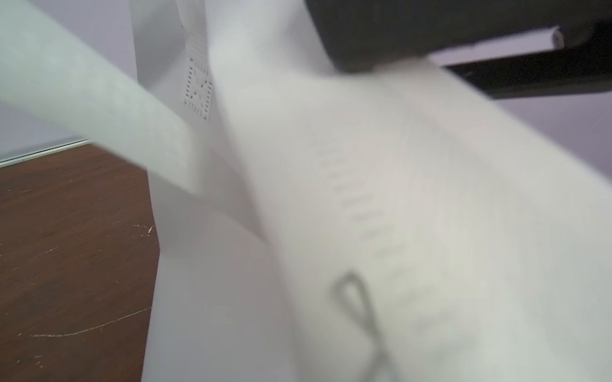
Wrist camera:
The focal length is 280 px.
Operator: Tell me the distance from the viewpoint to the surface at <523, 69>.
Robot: About 7.7 cm from the camera.
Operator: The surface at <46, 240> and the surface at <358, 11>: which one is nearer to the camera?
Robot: That would be the surface at <358, 11>.
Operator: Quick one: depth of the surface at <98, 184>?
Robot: That's 38.4 cm.
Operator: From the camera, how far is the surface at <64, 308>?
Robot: The surface at <64, 308> sits about 26.9 cm away.
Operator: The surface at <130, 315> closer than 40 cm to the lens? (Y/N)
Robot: Y.
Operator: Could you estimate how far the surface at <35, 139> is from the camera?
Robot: Depth: 42.1 cm.
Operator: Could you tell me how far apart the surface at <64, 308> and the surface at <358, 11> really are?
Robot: 33.7 cm
